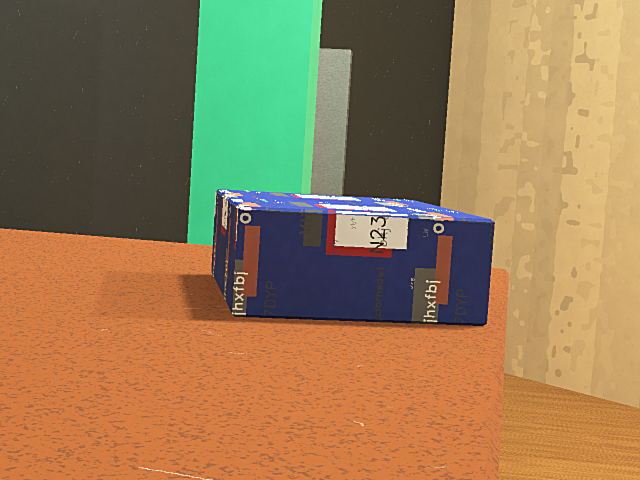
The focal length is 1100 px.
The estimated depth of the spot at (455, 297) from the camera is 289 millimeters.
Seen from the camera, of the box at (350, 259) and the spot at (174, 7) the further one is the spot at (174, 7).
The spot at (209, 255) sits deeper in the scene than the spot at (337, 274), by 141 millimeters.
The range from the camera to the spot at (351, 291) is 284 millimeters.
The estimated distance from the box at (350, 259) to the spot at (174, 7) is 3194 millimeters.
The Euclidean distance from the spot at (209, 255) to the spot at (337, 274) measures 149 millimeters.
Taking depth into account, the spot at (455, 297) and the spot at (351, 291) are 28 millimeters apart.
